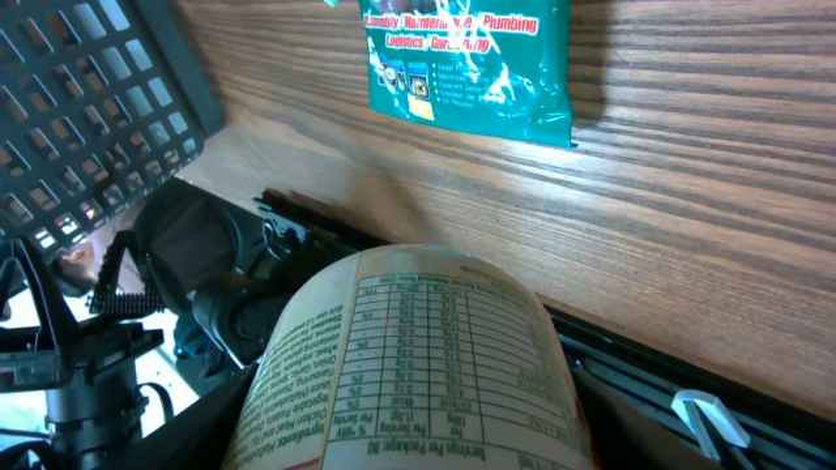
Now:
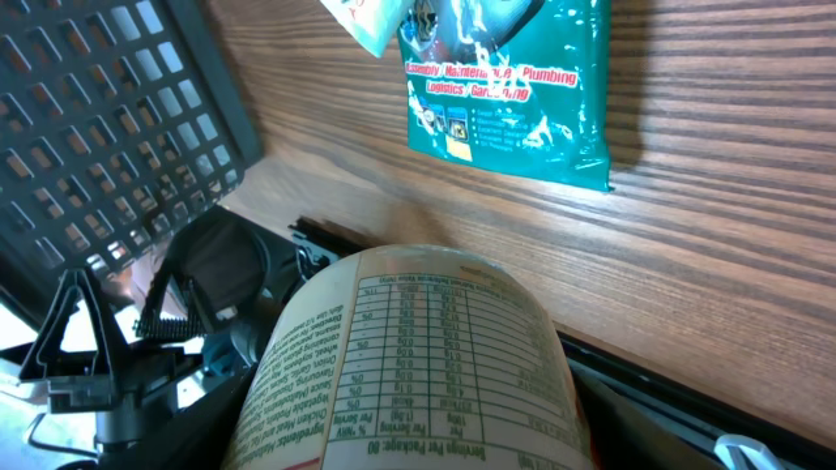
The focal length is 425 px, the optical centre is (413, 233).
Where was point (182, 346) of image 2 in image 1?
[140, 322]
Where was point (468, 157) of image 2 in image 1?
[430, 116]
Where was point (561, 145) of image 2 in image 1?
[523, 99]
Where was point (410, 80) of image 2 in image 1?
[370, 35]
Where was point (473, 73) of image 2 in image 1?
[433, 24]
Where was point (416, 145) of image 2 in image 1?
[377, 106]
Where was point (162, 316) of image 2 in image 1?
[118, 292]
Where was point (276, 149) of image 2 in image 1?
[237, 117]
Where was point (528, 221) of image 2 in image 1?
[493, 184]
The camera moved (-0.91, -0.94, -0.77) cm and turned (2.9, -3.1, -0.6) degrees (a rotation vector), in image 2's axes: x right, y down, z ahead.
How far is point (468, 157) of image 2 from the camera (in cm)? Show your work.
Match in image 1: (430, 116)
Lens distortion: small
Corrected for the turn = (430, 116) rotated by (-2.9, 3.1, 0.6) degrees = (454, 139)
Disparity in y = 139 - 157 = -18 px
Pixels from centre = 139 - 233 = -94 px
Depth = (focal length · move down - pixels from centre · move ahead) / disparity = (425 · (-0.94) - (-94) · (-0.77)) / (-18) = (-399.5 - 72.38) / (-18) = -471.88 / (-18) = 26.2 cm
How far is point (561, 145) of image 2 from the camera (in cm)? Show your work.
Match in image 1: (523, 99)
Lens distortion: small
Corrected for the turn = (523, 99) rotated by (-2.9, 3.1, 0.6) degrees = (547, 122)
Disparity in y = 122 - 145 = -23 px
Pixels from centre = 122 - 233 = -111 px
Depth = (focal length · move down - pixels from centre · move ahead) / disparity = (425 · (-0.94) - (-111) · (-0.77)) / (-23) = (-399.5 - 85.47) / (-23) = -484.97 / (-23) = 21.1 cm
